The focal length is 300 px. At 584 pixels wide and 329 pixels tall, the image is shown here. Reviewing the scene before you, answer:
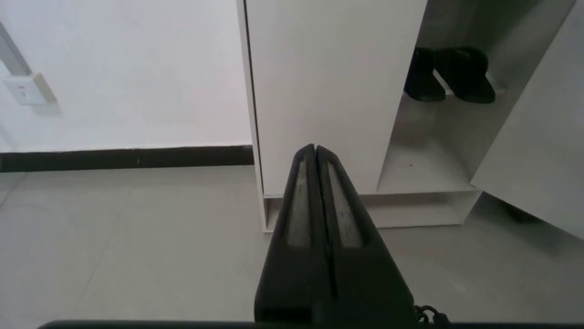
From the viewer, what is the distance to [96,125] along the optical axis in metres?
0.938

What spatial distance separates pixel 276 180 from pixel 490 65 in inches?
22.83

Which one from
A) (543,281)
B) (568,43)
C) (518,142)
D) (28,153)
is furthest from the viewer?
(28,153)

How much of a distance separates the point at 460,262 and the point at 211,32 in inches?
35.12

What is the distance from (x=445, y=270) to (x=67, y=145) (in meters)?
1.209

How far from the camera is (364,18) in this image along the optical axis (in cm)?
46.8

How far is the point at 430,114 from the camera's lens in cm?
96.6

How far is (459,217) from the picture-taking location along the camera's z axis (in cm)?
85.6

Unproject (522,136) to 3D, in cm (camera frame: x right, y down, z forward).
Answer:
(49.5, -6.6, 63.3)

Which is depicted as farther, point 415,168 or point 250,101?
point 415,168

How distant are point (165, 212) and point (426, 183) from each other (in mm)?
754

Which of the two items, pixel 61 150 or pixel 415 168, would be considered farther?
pixel 61 150

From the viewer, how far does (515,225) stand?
2.885 ft

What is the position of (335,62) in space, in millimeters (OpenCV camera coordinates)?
(77, -181, 514)

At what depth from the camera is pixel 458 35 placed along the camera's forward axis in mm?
802

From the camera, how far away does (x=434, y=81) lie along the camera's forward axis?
2.141 ft

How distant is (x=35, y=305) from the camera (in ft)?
2.365

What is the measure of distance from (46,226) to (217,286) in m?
0.569

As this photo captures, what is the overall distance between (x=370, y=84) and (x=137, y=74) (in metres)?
0.652

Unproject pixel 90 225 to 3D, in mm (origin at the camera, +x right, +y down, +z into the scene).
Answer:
(-590, 170, 881)

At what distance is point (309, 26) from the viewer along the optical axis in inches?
18.61

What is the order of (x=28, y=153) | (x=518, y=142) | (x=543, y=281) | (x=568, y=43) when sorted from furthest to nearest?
(x=28, y=153) → (x=543, y=281) → (x=518, y=142) → (x=568, y=43)

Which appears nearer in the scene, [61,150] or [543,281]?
[543,281]
